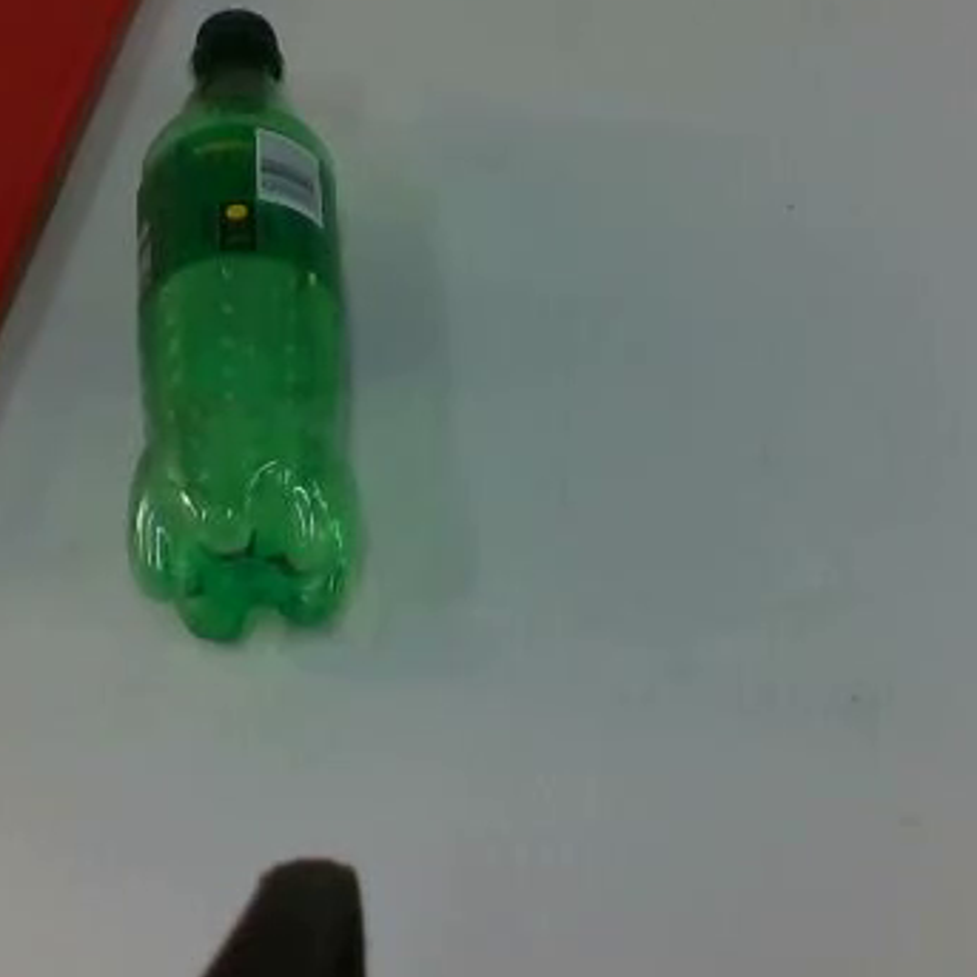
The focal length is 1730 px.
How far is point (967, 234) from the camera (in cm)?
56.8
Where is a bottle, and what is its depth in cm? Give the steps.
Pixel: (243, 485)
Edge pixels: (140, 326), (346, 326)
Size in pixels = 346 - 140 = 206 px
Real size ~ 5.8 cm
Distance = focal length * real size / size in pixels = 1730 * 5.8 / 206 = 48.7 cm
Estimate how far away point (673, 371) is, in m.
0.54
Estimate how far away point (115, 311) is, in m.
0.56
